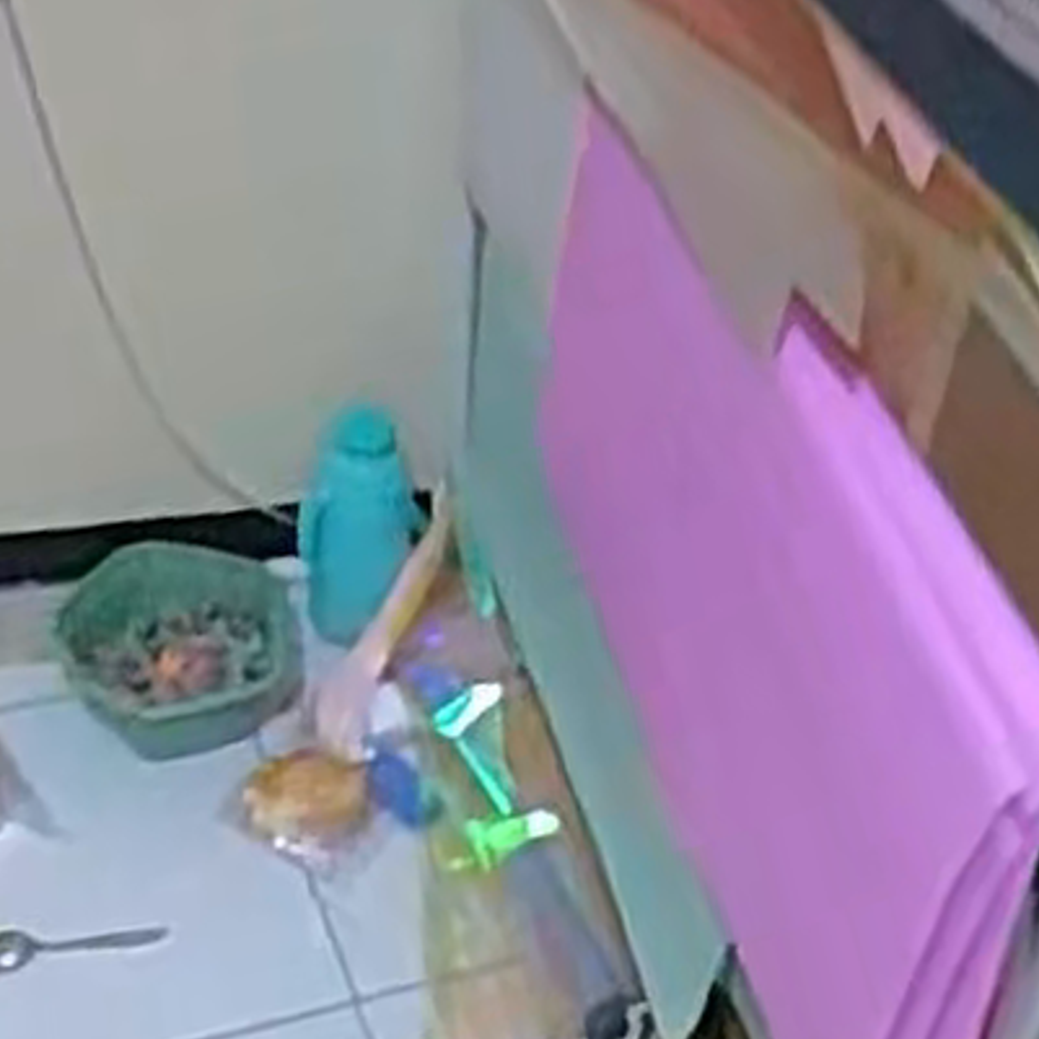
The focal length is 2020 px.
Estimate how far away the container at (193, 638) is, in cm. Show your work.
Opposite edges: (58, 651), (302, 651)
Actual size ≈ 23.2 cm
Apparent size = 302 - 58 = 244 px
Distance = focal length × actual size / apparent size = 2020 × 23.2 / 244 = 192.1 cm
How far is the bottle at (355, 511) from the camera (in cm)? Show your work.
Opposite edges: (398, 432), (309, 619)
Actual size ≈ 19.4 cm
Apparent size = √((398 - 309)² + (619 - 432)²) = 207 px
Distance = focal length × actual size / apparent size = 2020 × 19.4 / 207 = 189.3 cm
